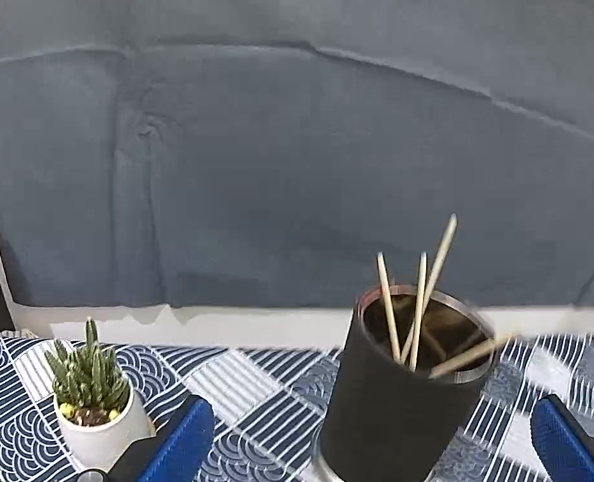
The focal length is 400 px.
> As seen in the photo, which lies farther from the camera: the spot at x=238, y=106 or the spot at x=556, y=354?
The spot at x=556, y=354.
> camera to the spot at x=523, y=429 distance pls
353 mm.
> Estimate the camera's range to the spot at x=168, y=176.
398 mm.
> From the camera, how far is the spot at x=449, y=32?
355 mm.
